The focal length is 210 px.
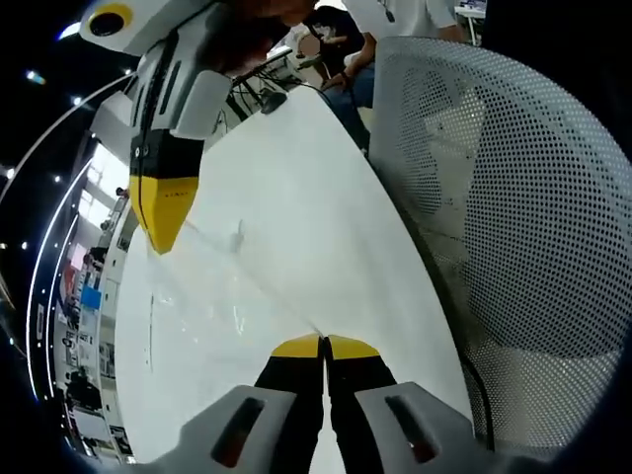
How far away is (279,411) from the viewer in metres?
0.044

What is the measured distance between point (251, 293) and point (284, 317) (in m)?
0.066

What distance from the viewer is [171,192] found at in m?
0.079

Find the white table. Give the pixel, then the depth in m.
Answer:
[326, 197], 0.278 m

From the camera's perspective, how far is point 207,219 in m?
0.412

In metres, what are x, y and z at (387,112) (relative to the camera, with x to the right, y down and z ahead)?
(0.073, -0.141, 0.195)

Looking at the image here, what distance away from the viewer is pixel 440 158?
154mm

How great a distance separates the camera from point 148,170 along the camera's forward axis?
0.233 ft

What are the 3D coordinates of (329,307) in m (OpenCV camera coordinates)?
(0.007, 0.071, 0.209)

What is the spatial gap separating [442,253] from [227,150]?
624mm

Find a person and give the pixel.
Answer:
(395, 20)

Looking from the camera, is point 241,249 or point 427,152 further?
point 241,249

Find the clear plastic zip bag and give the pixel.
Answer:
(232, 296)

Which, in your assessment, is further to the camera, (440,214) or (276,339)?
(276,339)

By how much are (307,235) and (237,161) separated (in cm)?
34.7

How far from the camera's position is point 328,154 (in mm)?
319

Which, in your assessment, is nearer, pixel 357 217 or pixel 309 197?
pixel 357 217

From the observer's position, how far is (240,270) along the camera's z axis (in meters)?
0.293

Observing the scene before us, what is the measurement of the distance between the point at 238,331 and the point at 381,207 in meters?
0.241

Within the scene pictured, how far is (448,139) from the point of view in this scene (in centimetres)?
13.7
